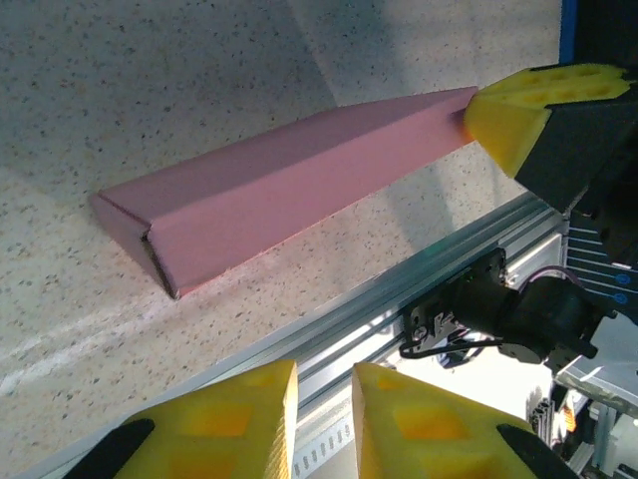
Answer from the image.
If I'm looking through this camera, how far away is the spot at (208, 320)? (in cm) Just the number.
29.2
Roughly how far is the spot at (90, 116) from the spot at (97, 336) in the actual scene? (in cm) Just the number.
13.6
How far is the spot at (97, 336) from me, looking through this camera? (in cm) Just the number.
24.6
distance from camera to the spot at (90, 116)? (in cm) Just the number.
22.0
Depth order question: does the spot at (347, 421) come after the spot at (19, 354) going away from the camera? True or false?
True
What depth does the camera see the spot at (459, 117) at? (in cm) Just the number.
21.0
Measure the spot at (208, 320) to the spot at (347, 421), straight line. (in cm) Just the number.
21.0
